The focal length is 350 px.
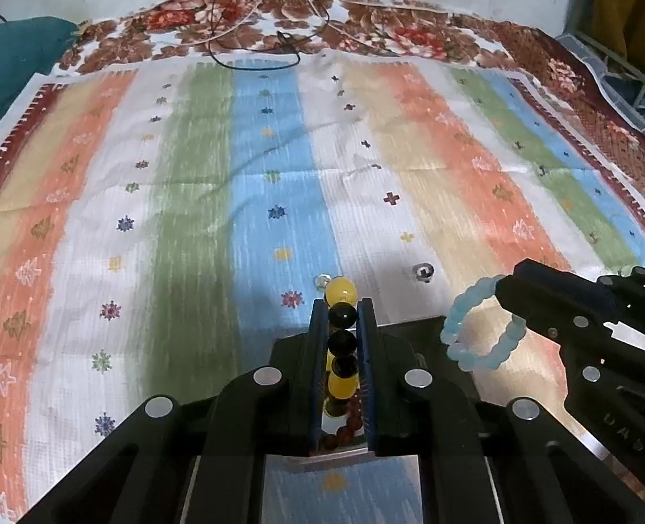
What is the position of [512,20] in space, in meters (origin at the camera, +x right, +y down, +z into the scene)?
(0.686, -0.860, 0.899)

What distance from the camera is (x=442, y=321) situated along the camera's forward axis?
0.881 ft

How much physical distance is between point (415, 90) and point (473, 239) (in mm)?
396

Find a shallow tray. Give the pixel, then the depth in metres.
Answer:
(335, 458), 0.196 metres

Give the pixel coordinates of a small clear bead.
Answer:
[323,279]

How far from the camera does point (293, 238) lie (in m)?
0.38

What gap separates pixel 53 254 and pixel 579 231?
730 mm

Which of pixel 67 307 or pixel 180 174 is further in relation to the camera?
pixel 180 174

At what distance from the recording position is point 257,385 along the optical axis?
0.08 meters

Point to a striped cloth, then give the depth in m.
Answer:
(199, 204), 0.399 m

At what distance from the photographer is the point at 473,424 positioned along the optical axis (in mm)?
64

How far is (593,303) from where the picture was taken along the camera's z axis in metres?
0.12

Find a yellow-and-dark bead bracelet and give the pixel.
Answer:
(341, 335)

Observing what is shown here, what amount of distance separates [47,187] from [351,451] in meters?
0.51

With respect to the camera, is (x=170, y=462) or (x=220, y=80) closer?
(x=170, y=462)

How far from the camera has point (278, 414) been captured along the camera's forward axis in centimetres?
7.5

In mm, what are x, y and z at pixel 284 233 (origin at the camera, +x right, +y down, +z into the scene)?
(-42, -31, 388)

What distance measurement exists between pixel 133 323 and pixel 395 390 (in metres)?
0.29

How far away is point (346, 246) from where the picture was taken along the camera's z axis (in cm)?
38.4

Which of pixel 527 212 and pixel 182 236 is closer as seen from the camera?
pixel 182 236

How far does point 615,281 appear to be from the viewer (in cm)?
12.8
